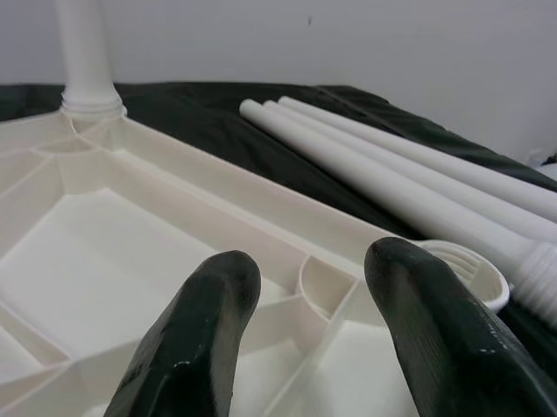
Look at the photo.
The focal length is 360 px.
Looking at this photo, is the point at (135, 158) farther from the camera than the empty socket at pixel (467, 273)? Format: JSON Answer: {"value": true}
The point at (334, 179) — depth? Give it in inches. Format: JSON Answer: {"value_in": 14.1}
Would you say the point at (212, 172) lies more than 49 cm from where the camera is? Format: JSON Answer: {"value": false}
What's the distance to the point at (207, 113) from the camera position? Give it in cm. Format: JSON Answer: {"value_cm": 45.2}
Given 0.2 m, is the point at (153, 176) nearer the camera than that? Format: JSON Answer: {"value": false}
